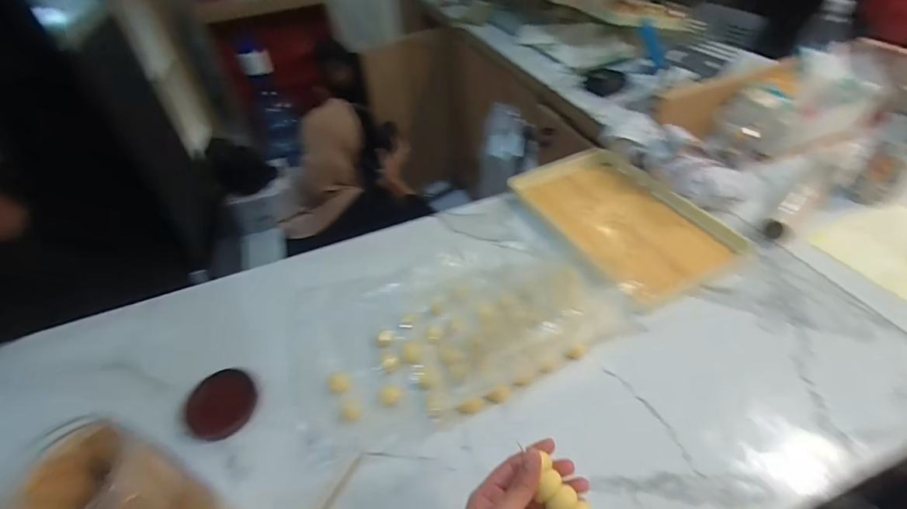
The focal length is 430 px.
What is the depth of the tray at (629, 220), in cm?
74.4
